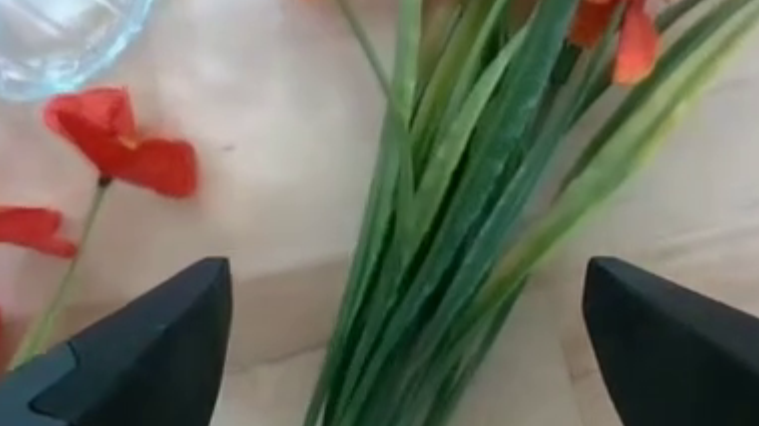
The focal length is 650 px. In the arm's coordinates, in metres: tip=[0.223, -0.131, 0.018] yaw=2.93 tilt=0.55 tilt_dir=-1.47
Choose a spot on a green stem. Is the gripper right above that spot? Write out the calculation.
Green stem: pixel (43, 325)
Going straight down, the gripper lands at: (433, 288)
Error right in the picture ~ -0.103 m
Error up in the picture ~ -0.011 m
Picture right, in the arm's axes = (cos(yaw), sin(yaw)) = (cos(2.93), sin(2.93)) = (-0.978, 0.210)
Picture up, in the arm's axes = (-sin(yaw), cos(yaw)) = (-0.210, -0.978)
Move = error right * picture right + error up * picture up = -0.103 * (-0.978, 0.210) + (-0.011) * (-0.210, -0.978) = (0.103, -0.011) m
Target = tip + move = (0.223, -0.131) + (0.103, -0.011) = (0.326, -0.142) m
Distance to move = sqrt(0.103**2 + (-0.011)**2) = 0.104 m
Lined up (within 0.02 m)? 0.104 >= 0.02, so no
